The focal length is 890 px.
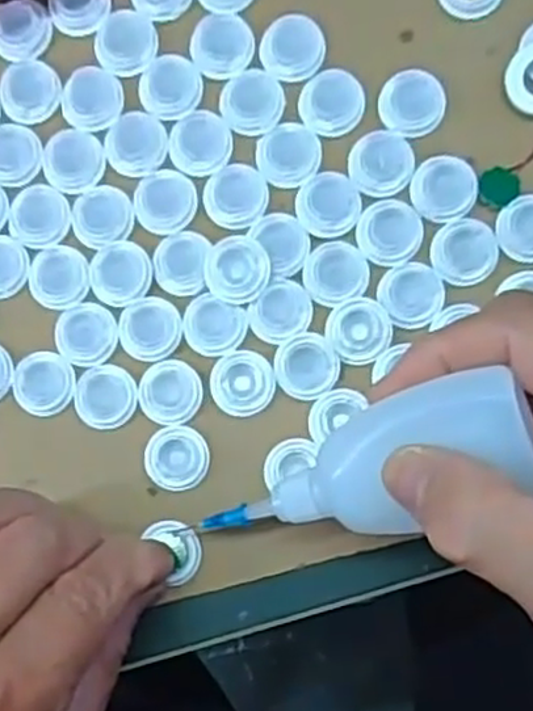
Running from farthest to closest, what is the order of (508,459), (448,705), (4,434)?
(448,705) > (4,434) > (508,459)

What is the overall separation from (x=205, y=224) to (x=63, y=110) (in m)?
0.07

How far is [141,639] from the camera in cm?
29.7

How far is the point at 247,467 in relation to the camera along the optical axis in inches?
12.46

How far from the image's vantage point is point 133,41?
350mm

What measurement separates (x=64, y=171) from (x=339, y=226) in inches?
3.99

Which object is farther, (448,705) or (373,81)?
(448,705)

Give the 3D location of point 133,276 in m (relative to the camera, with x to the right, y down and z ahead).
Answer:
(-0.048, -0.026, 0.329)

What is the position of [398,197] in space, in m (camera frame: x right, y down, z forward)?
(0.046, -0.052, 0.329)

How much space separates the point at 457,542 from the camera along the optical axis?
228 millimetres

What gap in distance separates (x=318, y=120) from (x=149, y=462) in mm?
135

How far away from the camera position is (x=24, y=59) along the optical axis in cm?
35.0

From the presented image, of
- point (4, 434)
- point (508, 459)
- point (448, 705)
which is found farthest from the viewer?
point (448, 705)

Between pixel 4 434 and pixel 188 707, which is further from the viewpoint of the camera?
pixel 188 707

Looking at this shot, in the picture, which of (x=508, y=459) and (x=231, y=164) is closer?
(x=508, y=459)

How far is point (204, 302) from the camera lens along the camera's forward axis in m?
0.32

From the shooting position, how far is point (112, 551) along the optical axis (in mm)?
272

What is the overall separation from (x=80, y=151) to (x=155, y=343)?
0.07 metres

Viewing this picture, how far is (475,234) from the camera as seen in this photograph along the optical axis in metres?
0.32

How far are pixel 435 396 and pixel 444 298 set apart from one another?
0.244 ft

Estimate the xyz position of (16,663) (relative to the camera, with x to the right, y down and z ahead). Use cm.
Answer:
(-7.0, 8.5, 23.4)

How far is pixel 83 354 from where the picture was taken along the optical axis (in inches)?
12.78

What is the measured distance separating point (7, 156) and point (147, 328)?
0.270ft
